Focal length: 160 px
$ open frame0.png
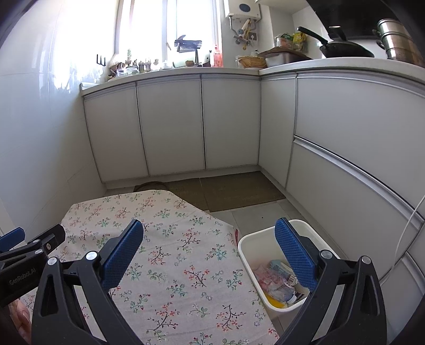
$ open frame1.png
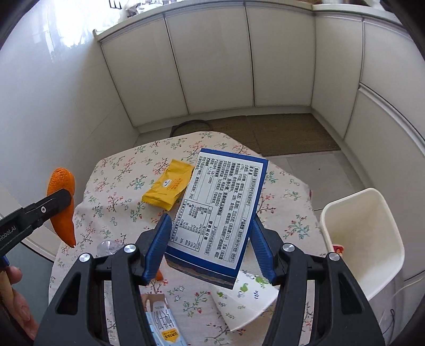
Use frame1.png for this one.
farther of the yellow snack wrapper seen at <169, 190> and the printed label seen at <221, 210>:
The yellow snack wrapper
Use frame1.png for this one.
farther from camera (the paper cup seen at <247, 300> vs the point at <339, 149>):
The point at <339, 149>
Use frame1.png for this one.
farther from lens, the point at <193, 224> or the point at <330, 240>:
The point at <330, 240>
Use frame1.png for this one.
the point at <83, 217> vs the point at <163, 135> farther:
The point at <163, 135>
